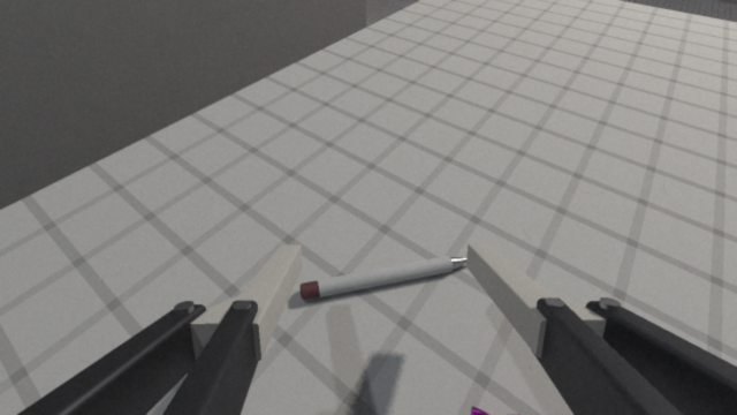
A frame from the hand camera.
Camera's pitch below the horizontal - 49°
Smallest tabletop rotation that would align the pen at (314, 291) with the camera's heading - 77°
